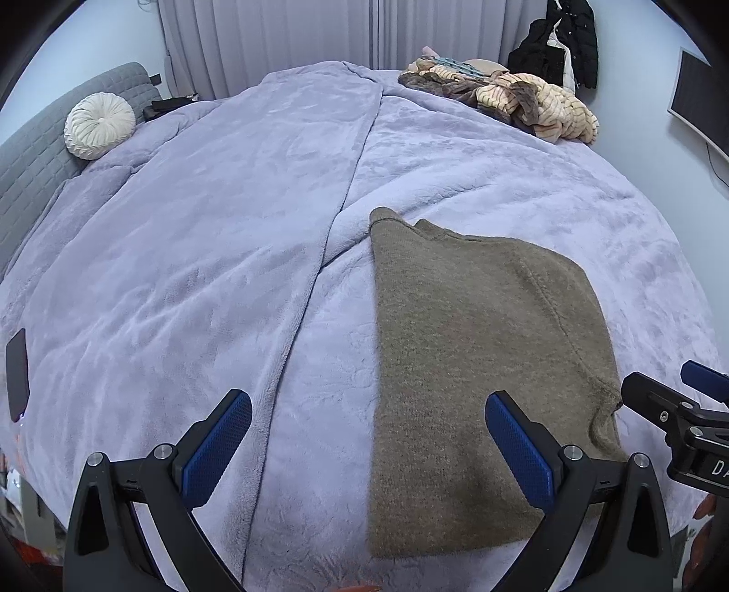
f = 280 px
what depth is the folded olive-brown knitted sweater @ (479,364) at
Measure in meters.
0.174 m or so.
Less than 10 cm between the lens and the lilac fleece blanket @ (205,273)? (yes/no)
No.
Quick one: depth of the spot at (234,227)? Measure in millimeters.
320 mm from the camera.
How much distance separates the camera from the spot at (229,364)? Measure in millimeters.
Around 215 mm.
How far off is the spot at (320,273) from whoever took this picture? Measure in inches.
11.1 in, roughly.
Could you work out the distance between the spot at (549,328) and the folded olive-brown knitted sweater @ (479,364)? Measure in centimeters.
7.9 cm or so.
